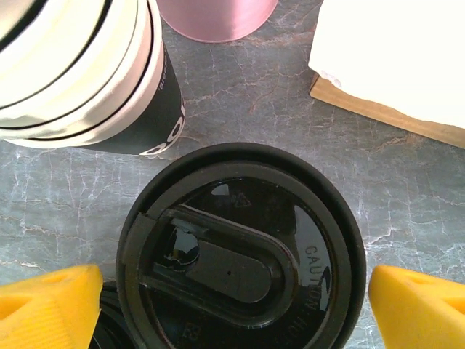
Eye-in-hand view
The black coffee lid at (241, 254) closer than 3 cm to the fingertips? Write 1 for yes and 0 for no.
1
